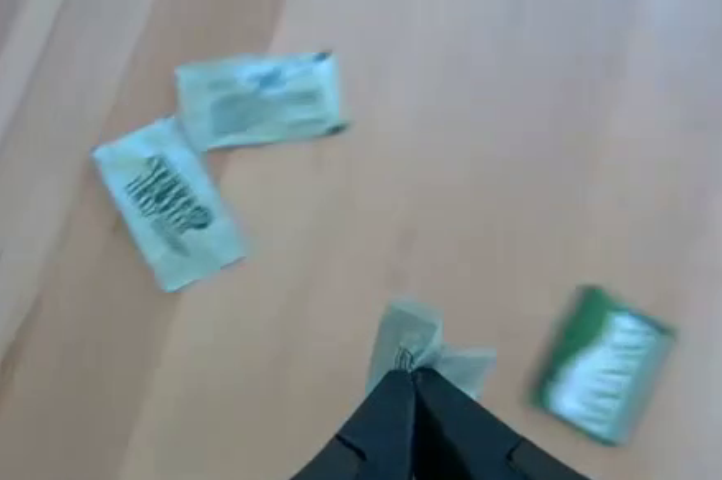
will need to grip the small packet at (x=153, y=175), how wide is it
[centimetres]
I'd say 3.4 centimeters.
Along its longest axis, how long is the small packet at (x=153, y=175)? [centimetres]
That's around 6.1 centimeters.
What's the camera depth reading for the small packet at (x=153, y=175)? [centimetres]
Depth: 19.8 centimeters.
